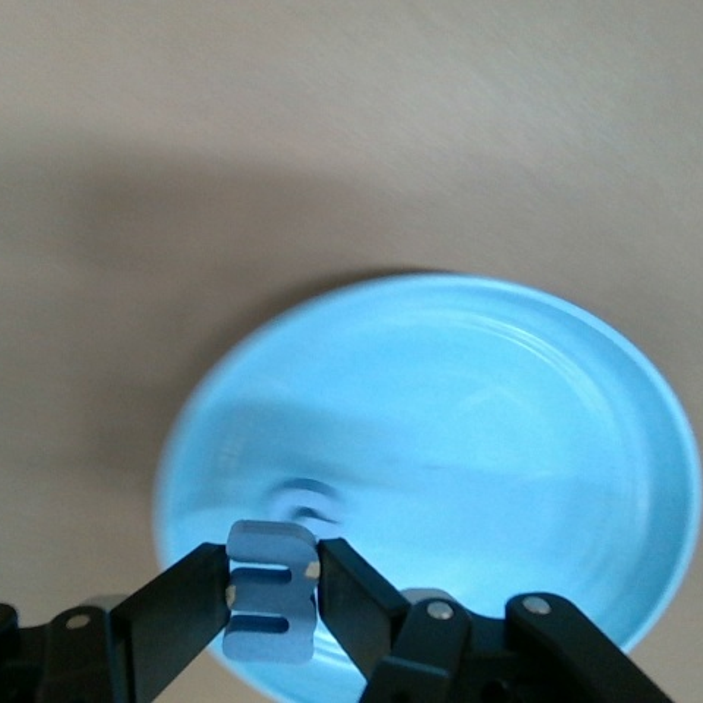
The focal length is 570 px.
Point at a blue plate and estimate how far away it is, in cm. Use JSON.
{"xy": [465, 425], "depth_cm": 21.6}
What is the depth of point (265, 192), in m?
0.194
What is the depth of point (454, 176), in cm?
19.1
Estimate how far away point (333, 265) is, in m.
0.202
